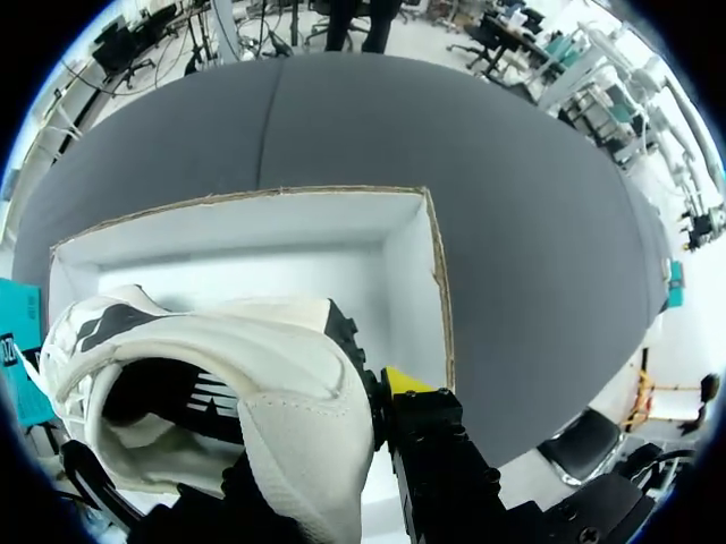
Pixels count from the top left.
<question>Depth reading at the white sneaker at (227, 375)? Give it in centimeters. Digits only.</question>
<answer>6.4</answer>
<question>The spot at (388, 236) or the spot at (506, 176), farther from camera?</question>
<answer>spot at (506, 176)</answer>
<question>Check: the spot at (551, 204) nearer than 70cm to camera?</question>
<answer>yes</answer>
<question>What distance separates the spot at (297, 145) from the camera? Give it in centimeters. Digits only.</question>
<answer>23.5</answer>
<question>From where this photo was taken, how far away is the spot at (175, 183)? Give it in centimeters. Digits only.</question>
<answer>20.3</answer>
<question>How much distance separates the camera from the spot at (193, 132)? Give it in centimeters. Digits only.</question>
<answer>21.6</answer>
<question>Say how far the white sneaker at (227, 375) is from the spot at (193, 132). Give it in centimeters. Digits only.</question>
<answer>33.5</answer>
